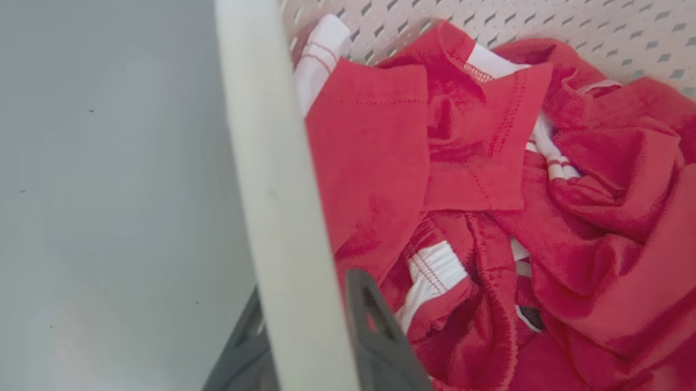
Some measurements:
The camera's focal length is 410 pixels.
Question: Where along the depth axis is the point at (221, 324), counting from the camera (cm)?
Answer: Somewhere near 19.9 centimetres.

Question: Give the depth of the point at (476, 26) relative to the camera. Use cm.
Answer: Its depth is about 24.2 centimetres.

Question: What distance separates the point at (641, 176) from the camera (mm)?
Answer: I'd estimate 219 millimetres.

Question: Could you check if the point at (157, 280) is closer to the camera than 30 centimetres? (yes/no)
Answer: yes

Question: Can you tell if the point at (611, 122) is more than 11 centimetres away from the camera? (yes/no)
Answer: yes

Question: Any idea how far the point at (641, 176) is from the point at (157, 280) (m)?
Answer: The distance is about 0.245 metres.

